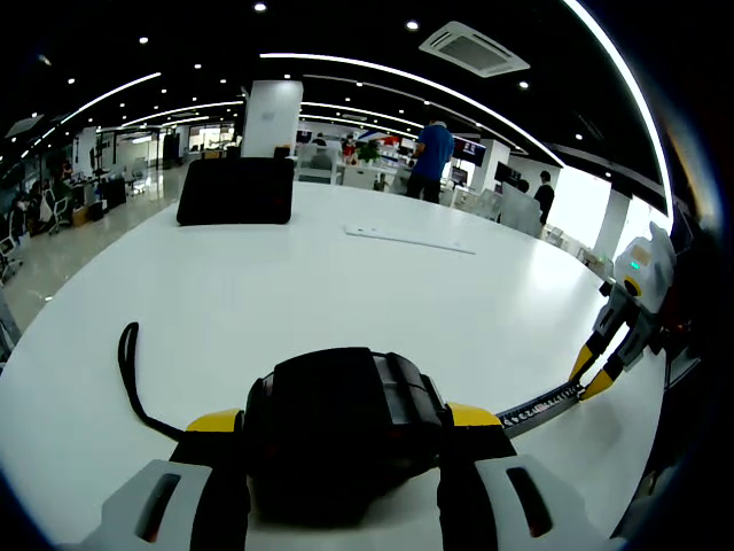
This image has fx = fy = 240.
Question: point [317, 201] or point [302, 141] nearer to camera
Answer: Point [317, 201] is in front.

Question: what is distance of point [296, 335] to the camera
A rough figure will do.
Answer: I'd estimate 0.2 meters.

Question: Of point [457, 153] and point [423, 179], which is a longer way from the camera?
Answer: Point [457, 153], by depth.

Question: Determine whether point [427, 110] is positioned farther from the camera than point [411, 167]. True or false?
Answer: True.

Question: How far do you reckon point [411, 167] is from point [317, 201]? A rough figure will do.
Answer: approx 3.0 meters

